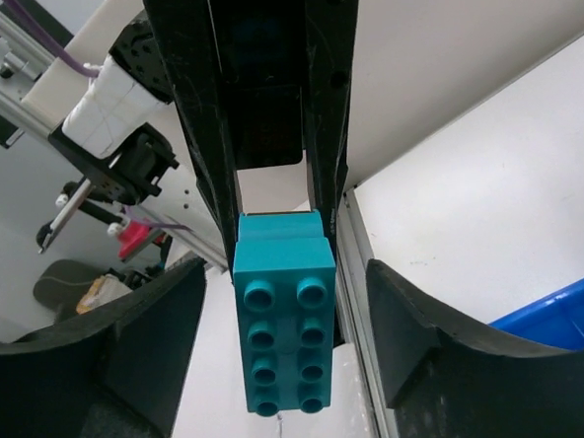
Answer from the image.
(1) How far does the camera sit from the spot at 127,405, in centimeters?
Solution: Around 8.5 cm.
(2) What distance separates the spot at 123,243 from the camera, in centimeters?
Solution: Roughly 152.6 cm.
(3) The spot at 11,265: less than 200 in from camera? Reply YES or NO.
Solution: YES
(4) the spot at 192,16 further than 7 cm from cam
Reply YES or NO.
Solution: YES
